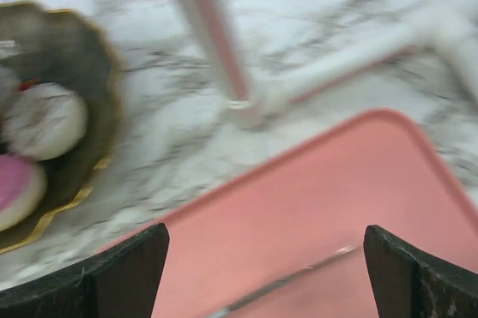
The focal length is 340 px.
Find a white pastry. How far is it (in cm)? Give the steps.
Pixel: (45, 122)
Edges: (33, 159), (58, 85)
Apparent span = √((58 - 33)² + (159 - 85)²) = 78 px
Physical span ≈ 7.1 cm
Depth = focal length · physical span / apparent span = 340 · 7.1 / 78 = 30.9 cm
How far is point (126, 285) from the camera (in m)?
0.11
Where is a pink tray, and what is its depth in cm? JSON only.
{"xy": [371, 171], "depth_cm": 27.7}
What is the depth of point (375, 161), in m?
0.28
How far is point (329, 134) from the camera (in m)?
0.28
